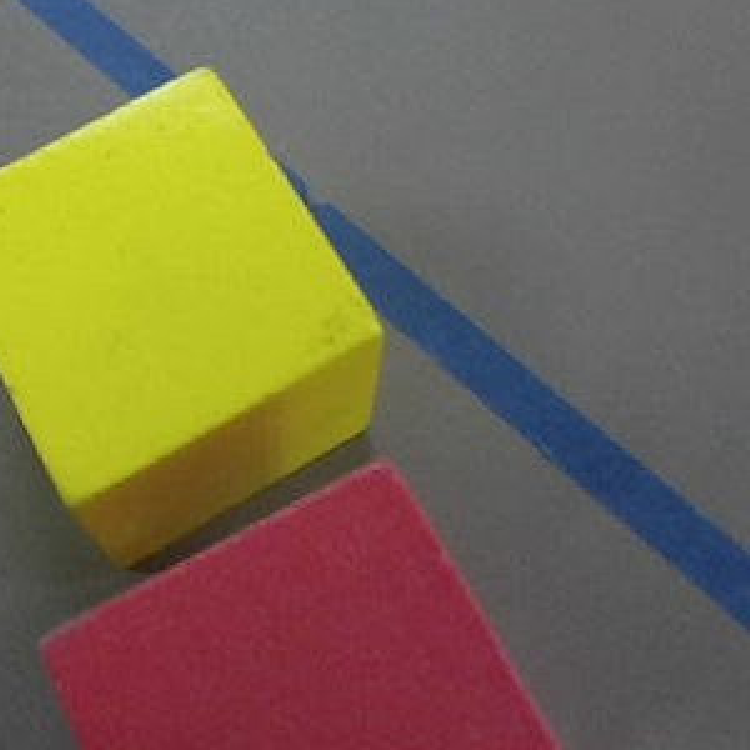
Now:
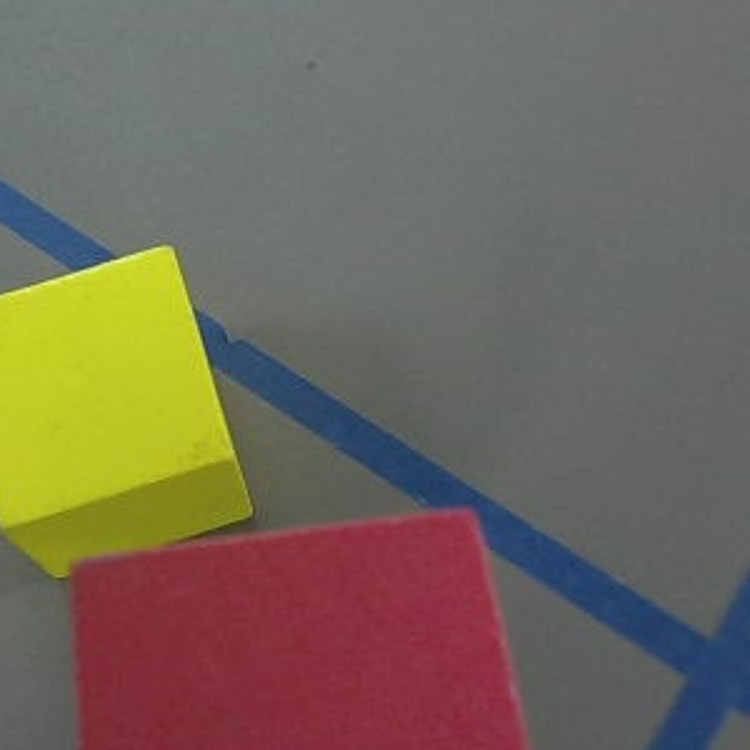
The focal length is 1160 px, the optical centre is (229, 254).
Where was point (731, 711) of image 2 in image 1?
out of view
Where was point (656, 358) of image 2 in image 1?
out of view
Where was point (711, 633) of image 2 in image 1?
out of view
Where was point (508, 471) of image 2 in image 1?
[670, 430]
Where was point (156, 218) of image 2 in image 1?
[237, 36]
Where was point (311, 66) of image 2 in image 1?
out of view
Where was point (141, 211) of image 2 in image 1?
[218, 25]
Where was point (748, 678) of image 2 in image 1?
out of view
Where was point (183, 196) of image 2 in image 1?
[276, 13]
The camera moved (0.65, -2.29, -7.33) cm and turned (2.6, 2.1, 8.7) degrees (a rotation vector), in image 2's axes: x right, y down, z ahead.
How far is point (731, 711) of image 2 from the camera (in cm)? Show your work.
In image 1: out of view, so can't triangulate
Depth: about 24.3 cm
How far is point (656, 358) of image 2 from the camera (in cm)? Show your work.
In image 1: out of view, so can't triangulate
Depth: about 27.8 cm
